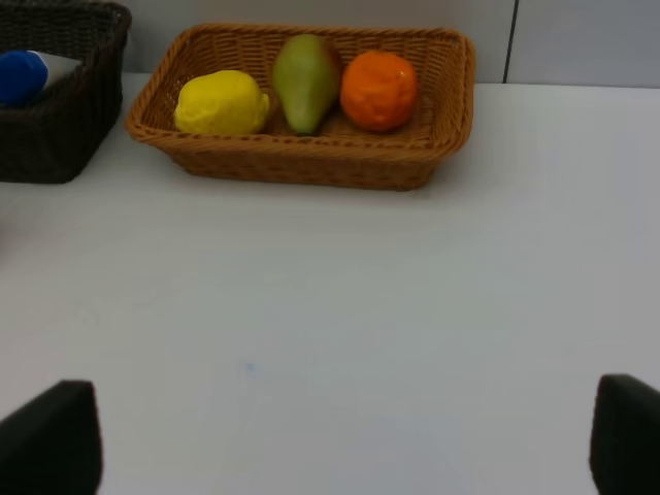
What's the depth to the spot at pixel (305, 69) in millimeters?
I'd say 572 mm.
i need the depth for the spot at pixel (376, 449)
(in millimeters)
It's roughly 397 mm from the lens.
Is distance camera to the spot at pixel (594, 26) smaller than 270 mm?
No
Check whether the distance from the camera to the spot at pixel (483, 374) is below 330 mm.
No
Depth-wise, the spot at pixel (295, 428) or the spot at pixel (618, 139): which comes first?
The spot at pixel (295, 428) is the nearer one.
